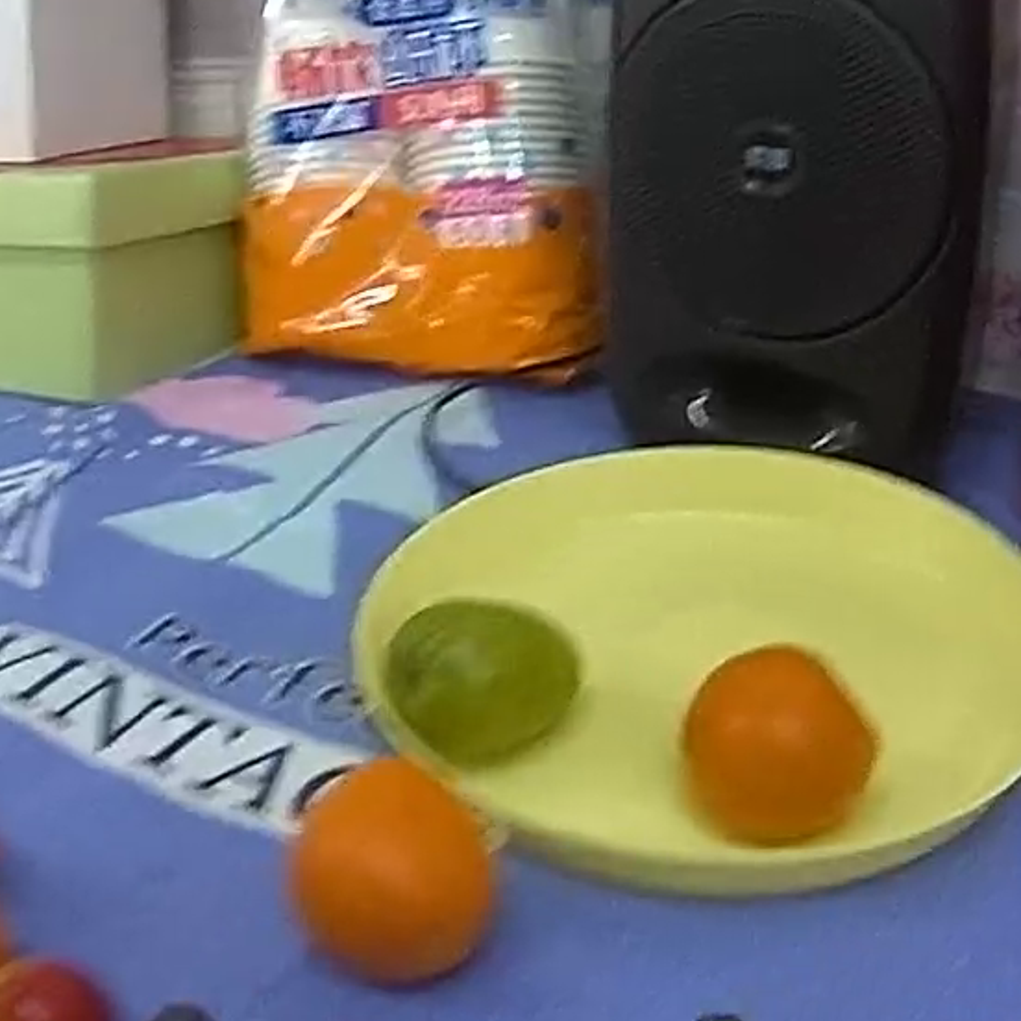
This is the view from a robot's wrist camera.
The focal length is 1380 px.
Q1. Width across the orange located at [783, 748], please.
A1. 0.040 metres

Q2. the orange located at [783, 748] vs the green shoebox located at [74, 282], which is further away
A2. The green shoebox

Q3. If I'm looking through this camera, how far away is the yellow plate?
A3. 0.407 metres

